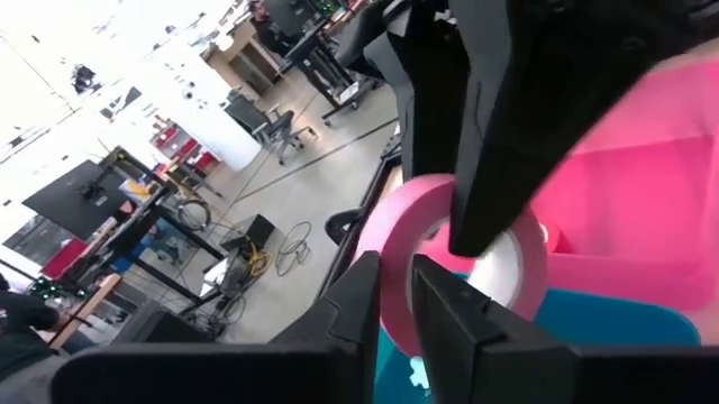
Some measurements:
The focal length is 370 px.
Question: Say how far the spot at [344, 92] is from the spot at [603, 249].
A. 2.90 metres B. 4.75 metres
Answer: B

Question: Looking at this photo, what's the depth of the spot at [188, 99]?
A. 8.73 metres B. 4.95 metres
Answer: B

Question: Give me the range from the camera to the spot at [70, 65].
A. 4.34 metres B. 1.99 metres
Answer: A

